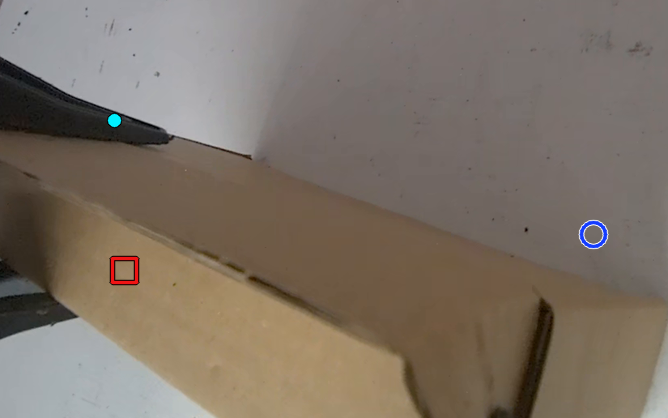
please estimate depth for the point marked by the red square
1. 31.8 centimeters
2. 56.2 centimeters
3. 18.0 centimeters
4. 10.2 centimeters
3
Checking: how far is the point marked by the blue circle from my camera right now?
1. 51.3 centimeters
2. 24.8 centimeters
2
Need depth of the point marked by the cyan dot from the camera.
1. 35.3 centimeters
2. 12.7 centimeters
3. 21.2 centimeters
3
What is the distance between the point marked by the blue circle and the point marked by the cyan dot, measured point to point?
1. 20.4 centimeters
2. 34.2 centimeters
1
